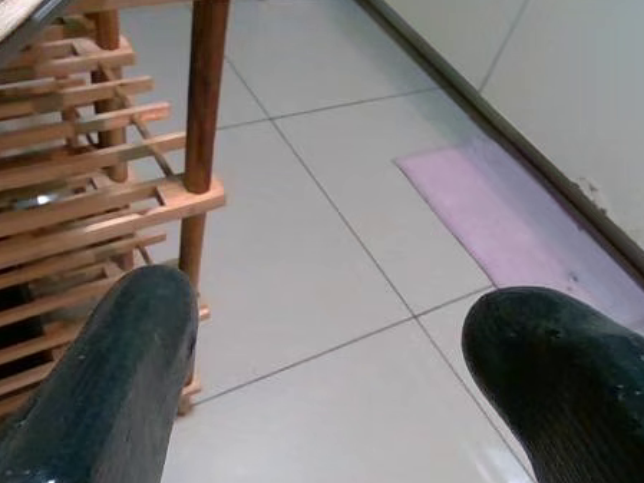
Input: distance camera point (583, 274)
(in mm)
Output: Maybe 1051 millimetres.
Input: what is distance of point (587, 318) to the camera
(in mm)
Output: Its depth is about 81 millimetres.
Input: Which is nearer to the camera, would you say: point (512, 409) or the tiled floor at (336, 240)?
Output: Point (512, 409), it seems.
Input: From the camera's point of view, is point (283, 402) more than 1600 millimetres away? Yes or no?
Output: No.
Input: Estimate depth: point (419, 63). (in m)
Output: 1.382 metres.
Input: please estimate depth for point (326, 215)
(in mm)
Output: It's about 1007 millimetres away.
